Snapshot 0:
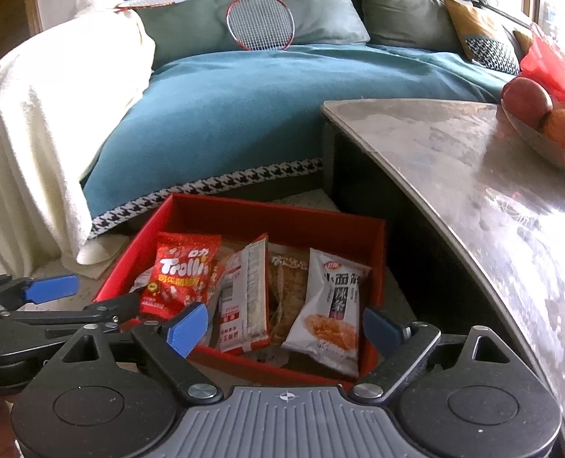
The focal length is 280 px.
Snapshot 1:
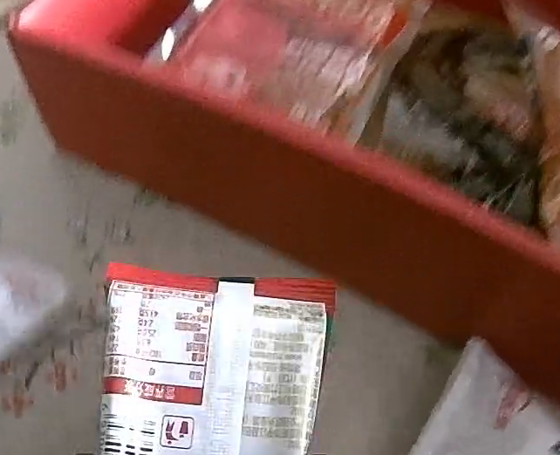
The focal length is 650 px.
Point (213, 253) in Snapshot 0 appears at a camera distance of 27.3 cm.
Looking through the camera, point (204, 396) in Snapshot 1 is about 13.1 cm away.
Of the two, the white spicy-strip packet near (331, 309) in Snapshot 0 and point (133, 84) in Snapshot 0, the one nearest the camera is the white spicy-strip packet near (331, 309) in Snapshot 0.
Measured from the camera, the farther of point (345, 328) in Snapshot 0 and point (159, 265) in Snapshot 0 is point (159, 265) in Snapshot 0.
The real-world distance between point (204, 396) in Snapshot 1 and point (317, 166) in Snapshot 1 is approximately 7.1 cm.
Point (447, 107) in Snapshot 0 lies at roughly 35.2 cm from the camera.
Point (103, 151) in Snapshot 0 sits 33.5 cm from the camera.
